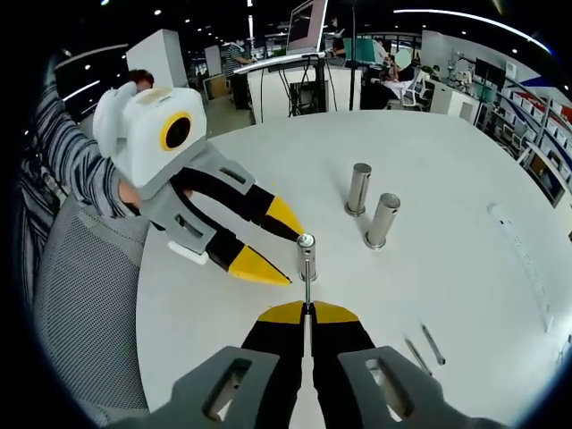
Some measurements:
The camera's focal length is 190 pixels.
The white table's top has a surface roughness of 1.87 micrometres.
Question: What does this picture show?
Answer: Two grippers with yellow-tipped fingers work over a white table holding metal cylinders and thin metal rods, with a busy office or lab in the background.

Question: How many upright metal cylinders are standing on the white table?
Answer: There are three upright metal cylinders.

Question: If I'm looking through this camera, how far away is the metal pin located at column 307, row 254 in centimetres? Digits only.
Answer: 13.8

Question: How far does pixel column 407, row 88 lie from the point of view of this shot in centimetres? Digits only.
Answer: 167.3

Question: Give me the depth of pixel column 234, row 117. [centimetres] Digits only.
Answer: 272.1

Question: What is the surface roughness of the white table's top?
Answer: 1.87 micrometres

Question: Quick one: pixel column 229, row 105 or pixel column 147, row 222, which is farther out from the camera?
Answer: pixel column 229, row 105

